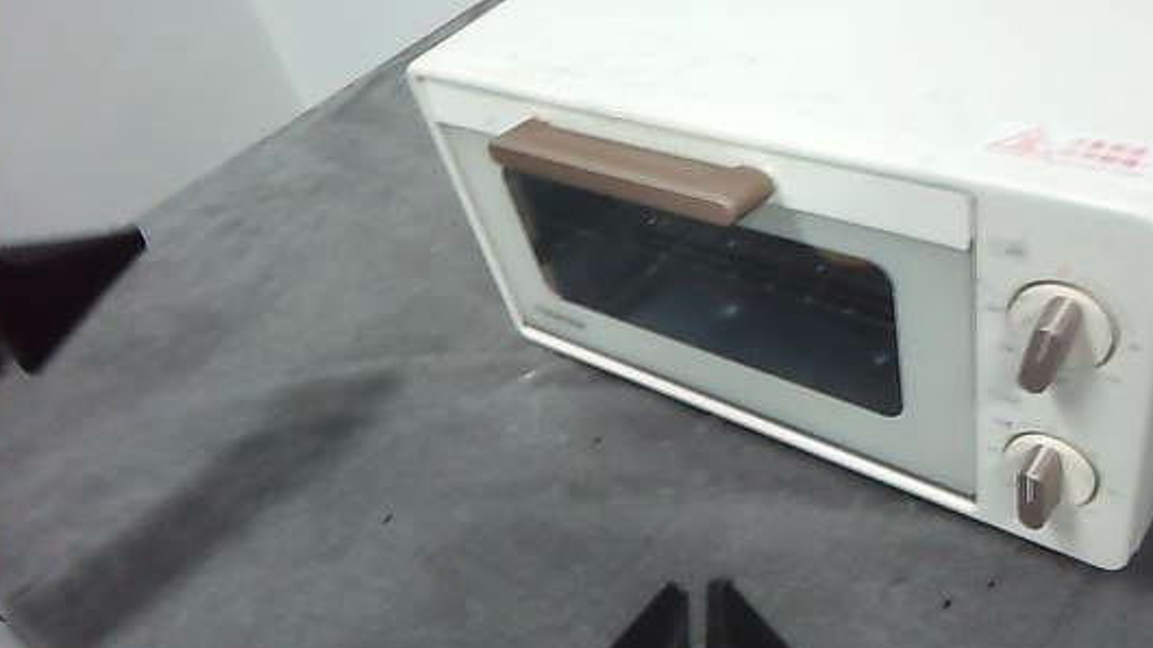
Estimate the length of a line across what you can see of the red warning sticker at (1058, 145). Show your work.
True size ≈ 4.9 cm
Opposite edges: (999, 136), (1151, 161)
Size in the image = √((1151 − 999)² + (161 − 136)²) = 154 px
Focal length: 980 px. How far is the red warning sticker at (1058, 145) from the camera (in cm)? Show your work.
Distance from the camera = focal length × true size ÷ size in the image = 980 × 4.9 ÷ 154 = 31.2 cm
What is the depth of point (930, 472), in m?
0.443
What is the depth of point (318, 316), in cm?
69.9
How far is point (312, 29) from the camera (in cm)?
146.3
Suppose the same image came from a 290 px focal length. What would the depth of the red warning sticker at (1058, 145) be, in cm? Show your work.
Distance from the camera = focal length × true size ÷ size in the image = 290 × 4.9 ÷ 154 = 9.2 cm
